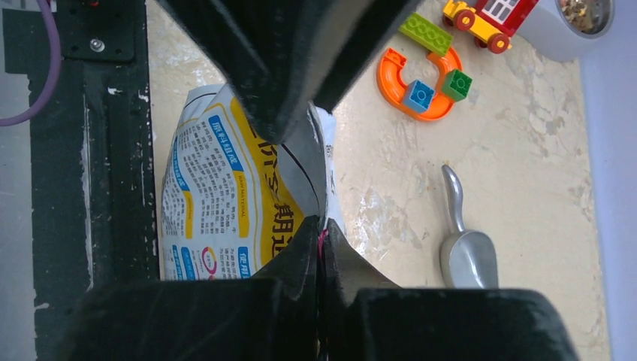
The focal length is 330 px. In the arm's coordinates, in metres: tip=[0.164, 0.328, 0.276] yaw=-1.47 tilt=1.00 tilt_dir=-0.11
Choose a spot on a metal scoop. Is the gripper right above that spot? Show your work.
Metal scoop: at (467, 252)
Where the gripper would land: (254, 239)
Offset right in the picture ≈ 0.291 m
Offset up in the picture ≈ -0.018 m
Picture right, in the arm's axes = (cos(yaw), sin(yaw)) = (cos(-1.47), sin(-1.47)) = (0.101, -0.995)
Picture up, in the arm's axes = (-sin(yaw), cos(yaw)) = (0.995, 0.101)
Move = offset right × picture right + offset up × picture up = 0.291 × (0.101, -0.995) + (-0.018) × (0.995, 0.101) = (0.011, -0.291) m
Target = tip + move = (0.164, 0.328) + (0.011, -0.291) = (0.175, 0.037) m
Distance to move = √(0.011² + (-0.291)²) = 0.291 m
Lined up (within 0.02 m)? 0.291 ≥ 0.02, so no
